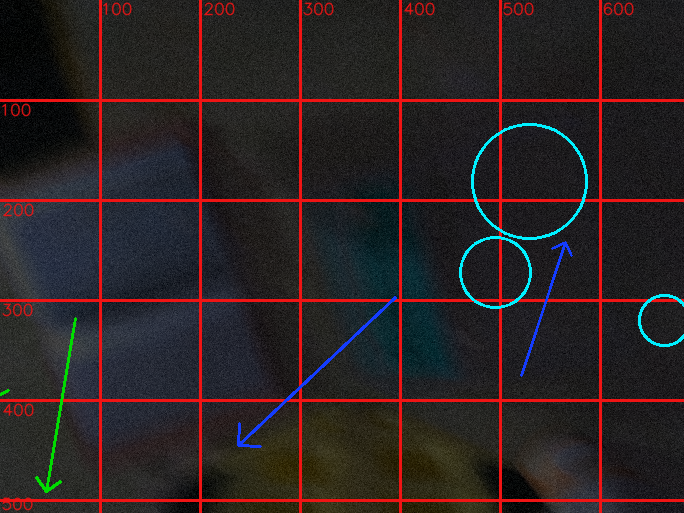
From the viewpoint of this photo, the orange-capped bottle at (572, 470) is 21 centimetres away.
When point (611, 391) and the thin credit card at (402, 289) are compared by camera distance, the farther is point (611, 391).
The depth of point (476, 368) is 24 centimetres.
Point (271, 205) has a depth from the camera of 22 centimetres.
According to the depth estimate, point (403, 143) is 23 centimetres from the camera.
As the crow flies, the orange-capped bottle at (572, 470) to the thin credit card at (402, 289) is 13 centimetres.
